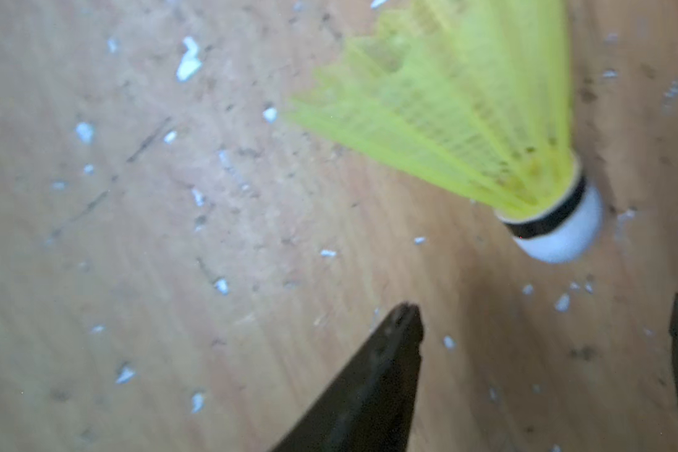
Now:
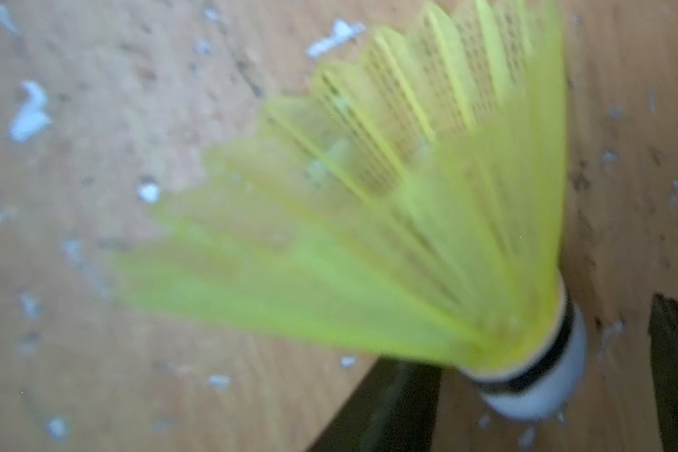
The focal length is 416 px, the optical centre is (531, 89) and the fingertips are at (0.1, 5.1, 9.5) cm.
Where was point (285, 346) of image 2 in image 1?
[373, 227]
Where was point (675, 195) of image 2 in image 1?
[667, 104]
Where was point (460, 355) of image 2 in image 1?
[495, 200]
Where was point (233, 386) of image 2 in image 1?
[338, 257]
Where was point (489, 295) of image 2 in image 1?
[522, 164]
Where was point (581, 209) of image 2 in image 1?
[590, 118]
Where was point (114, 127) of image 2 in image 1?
[243, 67]
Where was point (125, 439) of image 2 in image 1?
[267, 296]
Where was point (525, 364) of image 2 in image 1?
[552, 210]
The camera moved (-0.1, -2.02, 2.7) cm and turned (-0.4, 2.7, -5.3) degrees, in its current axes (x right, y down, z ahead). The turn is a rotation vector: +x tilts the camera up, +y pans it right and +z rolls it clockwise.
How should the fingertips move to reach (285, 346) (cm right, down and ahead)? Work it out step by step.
Same point in image 1: (373, 227)
Lens distortion: small
With the camera's turn undone = (373, 227) rotated by (0.4, -2.7, 5.3) degrees = (338, 210)
Parallax in y = 210 - 346 = -136 px
Pixels from centre = 210 - 89 = 121 px
Depth = (focal length * move down - pixels from centre * move ahead) / parallax = (416 * (-2.02) - 121 * 2.7) / (-136) = (-840.32 - 326.7) / (-136) = -1167.02 / (-136) = 8.6 cm
Right of the camera: about -5.1 cm
Down from the camera: about 5.0 cm
From the fingertips = (right, down, depth) - fingertips = (-5.1, 5.0, 8.6) - (0.1, 5.1, 9.5) = (-5.2, -0.1, -0.9) cm
Between the fingers? no
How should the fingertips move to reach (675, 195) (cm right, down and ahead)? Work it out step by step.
Same point in image 1: (667, 104)
Lens distortion: small
With the camera's turn undone = (667, 104) rotated by (0.4, -2.7, 5.3) degrees = (644, 112)
Parallax in y = 112 - 195 = -83 px
Pixels from centre = 112 - 89 = 23 px
Depth = (focal length * move down - pixels from centre * move ahead) / parallax = (416 * (-2.02) - 23 * 2.7) / (-83) = (-840.32 - 62.1) / (-83) = -902.42 / (-83) = 10.9 cm
Right of the camera: about 3.8 cm
Down from the camera: about 2.6 cm
From the fingertips = (right, down, depth) - fingertips = (3.8, 2.6, 10.9) - (0.1, 5.1, 9.5) = (3.7, -2.5, 1.4) cm
Between the fingers? no
